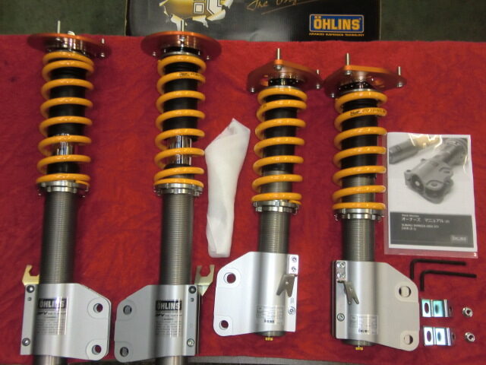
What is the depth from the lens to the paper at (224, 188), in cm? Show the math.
Opposite edges: (234, 118), (211, 257)
Actual span parallel to the image plane ~ 25.2 cm
Span in pixels = sqrt((234 - 211)**2 + (257 - 118)**2) = 141 px
Focal length ~ 500 px
Distance from the camera = focal length * actual span / span in pixels = 500 * 25.2 / 141 = 89.4 cm
